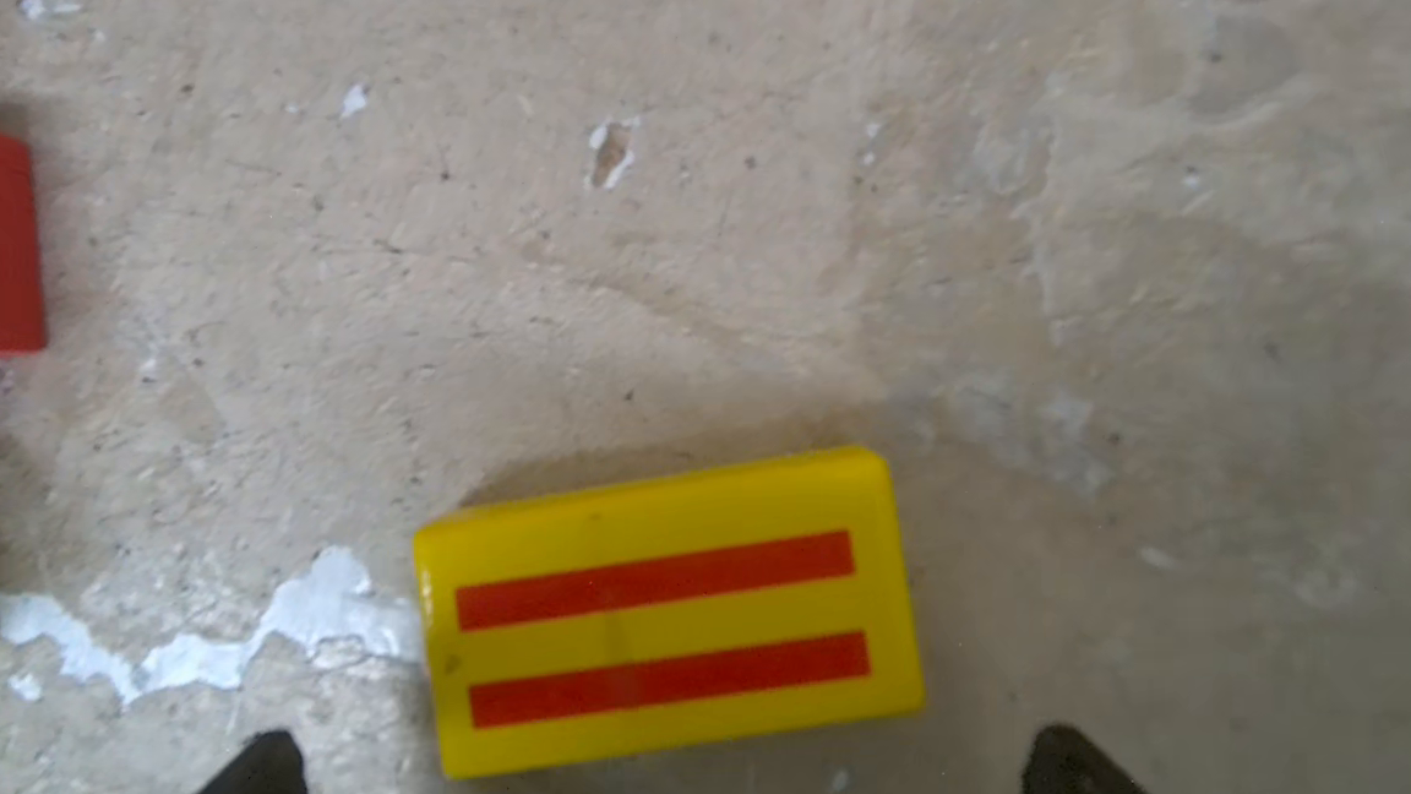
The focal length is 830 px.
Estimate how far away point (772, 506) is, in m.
0.097
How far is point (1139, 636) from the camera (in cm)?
10.7
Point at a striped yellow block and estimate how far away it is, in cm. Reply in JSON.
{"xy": [665, 612], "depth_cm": 9.8}
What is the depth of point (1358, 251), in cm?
10.7
